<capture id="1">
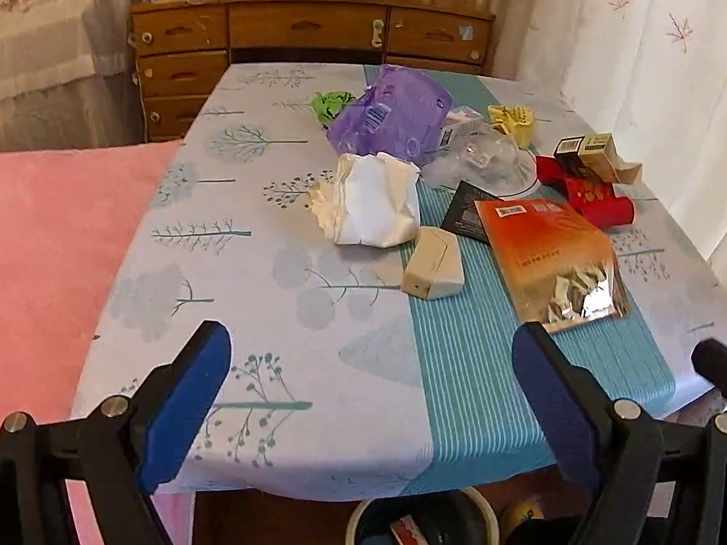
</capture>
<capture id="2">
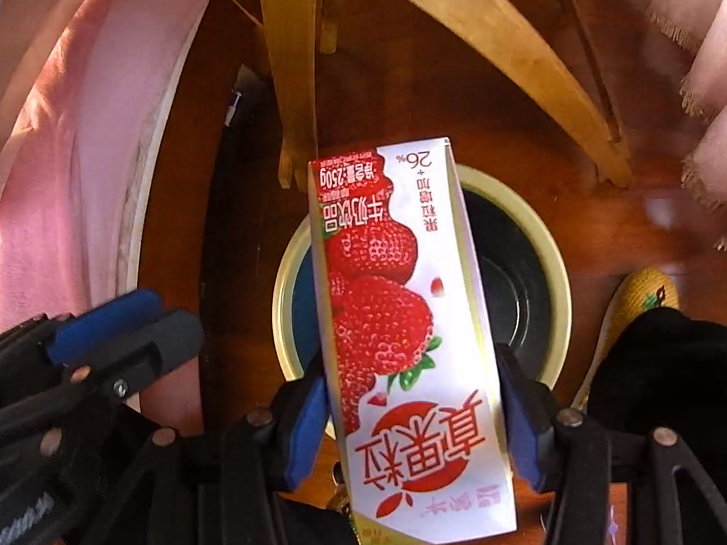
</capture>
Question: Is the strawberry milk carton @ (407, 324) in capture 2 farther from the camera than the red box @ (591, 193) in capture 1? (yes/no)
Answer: No

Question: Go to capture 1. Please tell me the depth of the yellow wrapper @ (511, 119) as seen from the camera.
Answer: 508 millimetres

